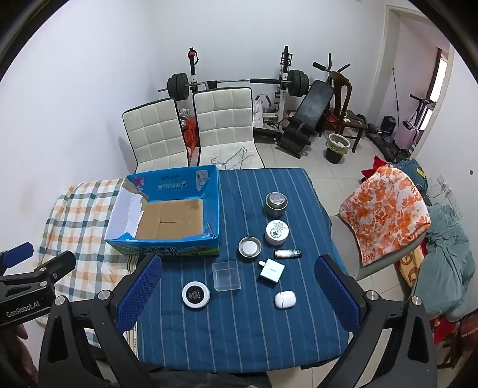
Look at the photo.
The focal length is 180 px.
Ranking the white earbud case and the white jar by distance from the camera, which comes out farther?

the white jar

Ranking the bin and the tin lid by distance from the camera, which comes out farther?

the bin

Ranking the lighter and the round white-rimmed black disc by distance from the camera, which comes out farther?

the lighter

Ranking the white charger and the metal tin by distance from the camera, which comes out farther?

the metal tin

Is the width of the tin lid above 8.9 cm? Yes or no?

no

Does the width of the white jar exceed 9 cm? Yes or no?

no

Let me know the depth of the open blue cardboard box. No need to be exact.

52 cm

